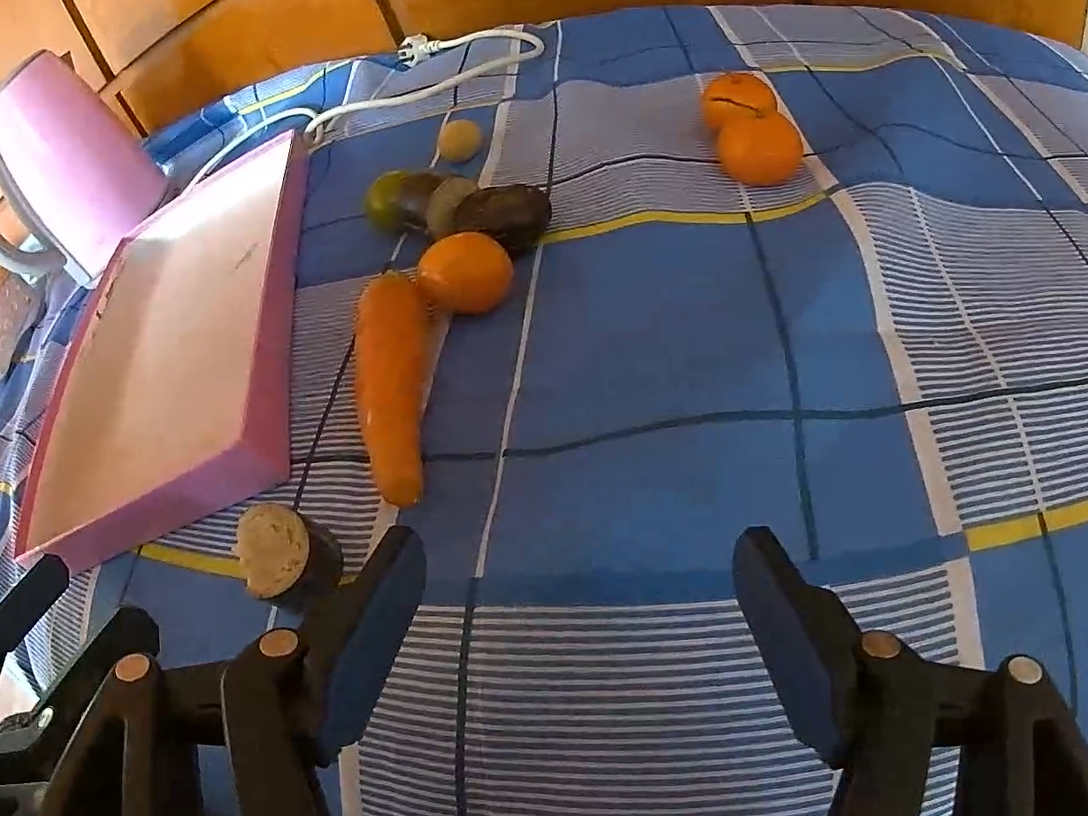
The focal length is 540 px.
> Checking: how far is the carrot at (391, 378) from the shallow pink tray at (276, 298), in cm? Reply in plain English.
The carrot at (391, 378) and the shallow pink tray at (276, 298) sit about 9.9 centimeters from each other.
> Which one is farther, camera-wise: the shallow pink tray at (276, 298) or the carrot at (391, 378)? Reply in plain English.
Between the carrot at (391, 378) and the shallow pink tray at (276, 298), the one that lies farther from the camera is the shallow pink tray.
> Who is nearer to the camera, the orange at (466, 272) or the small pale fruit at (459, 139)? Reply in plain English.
From the camera's viewpoint, the closer of the orange at (466, 272) and the small pale fruit at (459, 139) is the orange.
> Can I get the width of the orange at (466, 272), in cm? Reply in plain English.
For the orange at (466, 272), the width is 4.0 centimeters.
